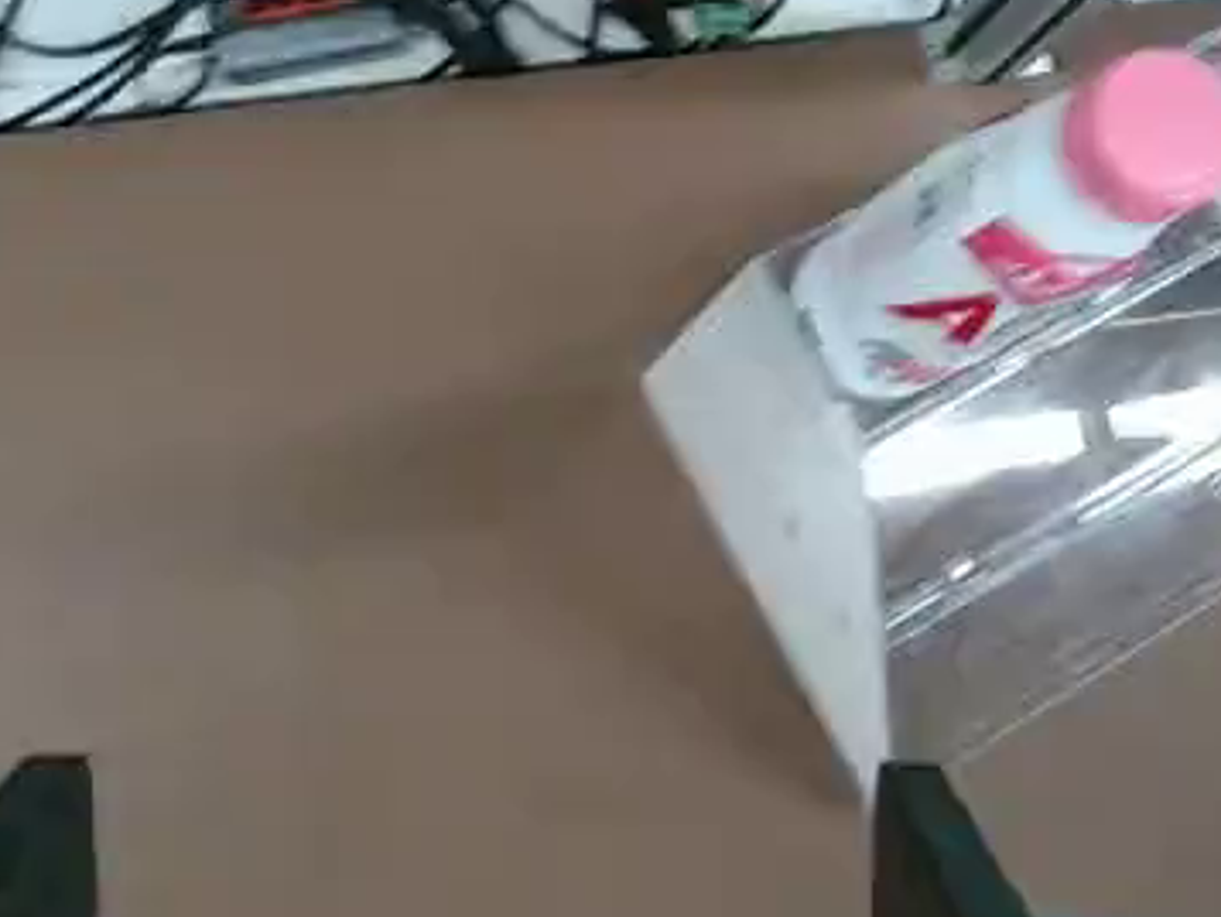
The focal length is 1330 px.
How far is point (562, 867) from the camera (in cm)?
62.5
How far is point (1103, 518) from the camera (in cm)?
69.0
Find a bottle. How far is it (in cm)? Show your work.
Location: (1048, 203)
Edges: (976, 134), (1068, 298)
Size in pixels = sqrt((1068 - 976)^2 + (298 - 134)^2) = 188 px
True size ≈ 5.1 cm
Distance = focal length * true size / size in pixels = 1330 * 5.1 / 188 = 36.1 cm
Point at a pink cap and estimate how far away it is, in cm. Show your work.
Location: (1154, 124)
Edges: (1152, 49), (1152, 220)
Size in pixels = 220 - 49 = 171 px
True size ≈ 4.1 cm
Distance = focal length * true size / size in pixels = 1330 * 4.1 / 171 = 31.9 cm
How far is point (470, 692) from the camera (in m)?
0.64
